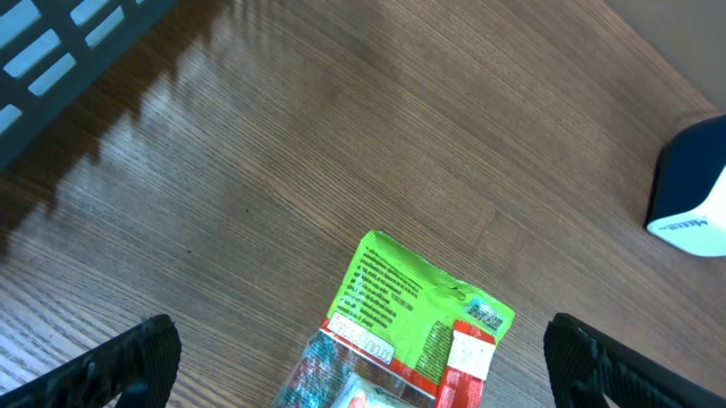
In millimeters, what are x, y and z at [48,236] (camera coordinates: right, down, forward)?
(-187, 19, 216)

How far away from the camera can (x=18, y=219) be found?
0.213m

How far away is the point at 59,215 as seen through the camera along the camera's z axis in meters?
0.219

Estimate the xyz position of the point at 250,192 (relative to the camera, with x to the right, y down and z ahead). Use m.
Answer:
(-0.079, -0.009, 0.255)

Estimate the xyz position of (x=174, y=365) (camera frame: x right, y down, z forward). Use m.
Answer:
(-0.049, 0.041, 0.094)

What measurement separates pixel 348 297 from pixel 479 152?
0.170 m

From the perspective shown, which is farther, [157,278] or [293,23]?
[293,23]

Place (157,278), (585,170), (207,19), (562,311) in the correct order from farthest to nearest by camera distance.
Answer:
(585,170) > (562,311) > (207,19) > (157,278)

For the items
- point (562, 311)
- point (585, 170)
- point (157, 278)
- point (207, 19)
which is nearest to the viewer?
point (157, 278)

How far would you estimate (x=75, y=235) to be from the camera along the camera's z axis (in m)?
0.220

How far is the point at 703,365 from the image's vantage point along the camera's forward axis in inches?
14.15

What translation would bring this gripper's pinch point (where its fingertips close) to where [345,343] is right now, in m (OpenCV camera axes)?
(-0.011, 0.055, 0.138)

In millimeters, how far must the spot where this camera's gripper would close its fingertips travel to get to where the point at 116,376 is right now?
53

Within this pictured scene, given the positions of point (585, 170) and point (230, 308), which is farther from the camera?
point (585, 170)

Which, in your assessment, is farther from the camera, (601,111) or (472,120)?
(601,111)

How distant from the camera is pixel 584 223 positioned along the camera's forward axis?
341 mm

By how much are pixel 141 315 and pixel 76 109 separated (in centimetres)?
13.6

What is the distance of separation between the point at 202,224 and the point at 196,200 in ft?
0.056

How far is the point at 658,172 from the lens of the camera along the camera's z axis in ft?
1.251

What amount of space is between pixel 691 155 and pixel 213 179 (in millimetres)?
420

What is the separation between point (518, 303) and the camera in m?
0.306

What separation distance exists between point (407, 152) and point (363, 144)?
0.123 feet

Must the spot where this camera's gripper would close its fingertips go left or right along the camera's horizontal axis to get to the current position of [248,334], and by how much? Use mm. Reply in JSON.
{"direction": "left", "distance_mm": 74}

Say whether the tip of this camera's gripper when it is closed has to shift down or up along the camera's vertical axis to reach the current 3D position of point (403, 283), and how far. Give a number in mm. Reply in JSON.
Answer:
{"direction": "down", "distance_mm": 21}

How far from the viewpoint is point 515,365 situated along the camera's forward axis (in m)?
0.297

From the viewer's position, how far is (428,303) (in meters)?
0.261

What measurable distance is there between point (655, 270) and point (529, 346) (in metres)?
0.169
